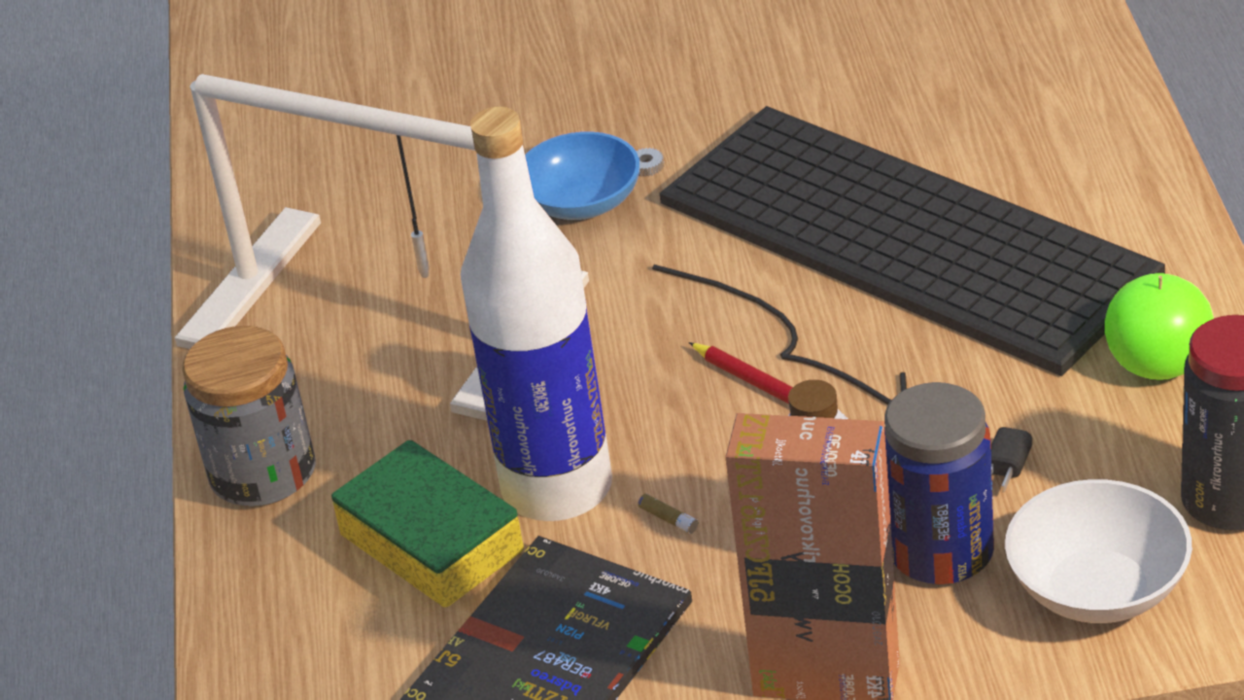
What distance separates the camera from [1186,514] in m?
1.83

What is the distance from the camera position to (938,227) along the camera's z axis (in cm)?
205.0

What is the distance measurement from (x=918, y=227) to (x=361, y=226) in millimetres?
425

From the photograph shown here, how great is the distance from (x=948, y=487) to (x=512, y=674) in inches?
11.59

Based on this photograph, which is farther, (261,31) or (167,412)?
(167,412)

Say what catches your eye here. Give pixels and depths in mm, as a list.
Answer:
- keyboard (912,237): 2045 mm
- box (814,556): 1656 mm

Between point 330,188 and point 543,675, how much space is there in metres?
0.57

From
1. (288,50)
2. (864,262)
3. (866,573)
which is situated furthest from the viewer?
(288,50)

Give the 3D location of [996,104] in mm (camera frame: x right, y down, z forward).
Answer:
(288, -189, 2184)

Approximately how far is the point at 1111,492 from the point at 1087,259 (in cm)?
26.0

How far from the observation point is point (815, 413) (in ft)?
5.75

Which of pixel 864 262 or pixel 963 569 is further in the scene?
pixel 864 262

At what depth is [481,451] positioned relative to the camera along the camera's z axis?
1.95 meters

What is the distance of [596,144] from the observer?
85.29 inches

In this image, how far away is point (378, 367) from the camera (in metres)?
2.03

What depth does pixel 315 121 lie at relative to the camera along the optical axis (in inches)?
89.22

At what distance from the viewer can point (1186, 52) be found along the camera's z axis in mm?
3262

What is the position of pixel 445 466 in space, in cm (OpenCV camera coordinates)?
(-11.7, 7.7, 188.3)
